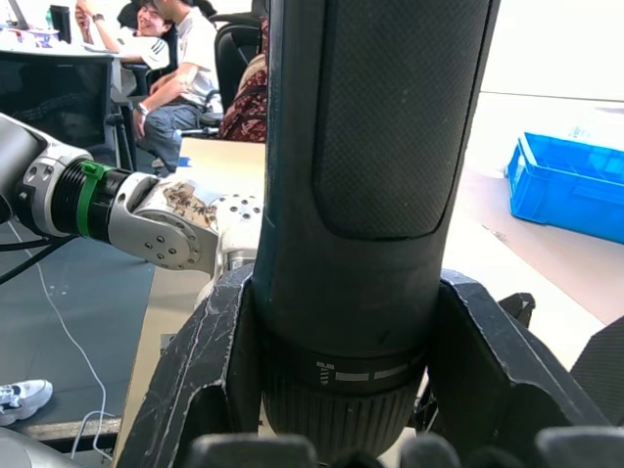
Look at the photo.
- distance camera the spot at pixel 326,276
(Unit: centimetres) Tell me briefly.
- Along the camera's viewing axis, the spot at pixel 326,276 is 6.5 centimetres out.
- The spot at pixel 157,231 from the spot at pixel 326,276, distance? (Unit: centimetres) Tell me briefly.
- Straight-line distance, the spot at pixel 157,231 to the spot at pixel 326,276: 21.4 centimetres.
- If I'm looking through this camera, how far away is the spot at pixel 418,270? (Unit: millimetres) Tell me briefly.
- The distance between the lens and the spot at pixel 418,270 is 67 millimetres.
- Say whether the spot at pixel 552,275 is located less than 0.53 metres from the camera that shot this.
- Yes.
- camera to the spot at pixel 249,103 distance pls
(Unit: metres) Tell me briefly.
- The distance between the lens and the spot at pixel 249,103 is 0.901 metres.
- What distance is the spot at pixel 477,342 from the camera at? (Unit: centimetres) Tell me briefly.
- The spot at pixel 477,342 is at a depth of 6.4 centimetres.
